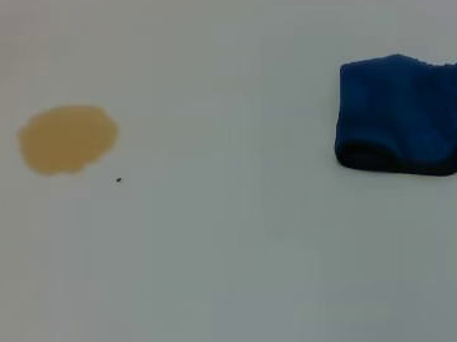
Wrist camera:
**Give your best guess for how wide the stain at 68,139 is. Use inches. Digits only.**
3

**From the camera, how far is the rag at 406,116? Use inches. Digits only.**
24

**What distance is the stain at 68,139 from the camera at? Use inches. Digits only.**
24

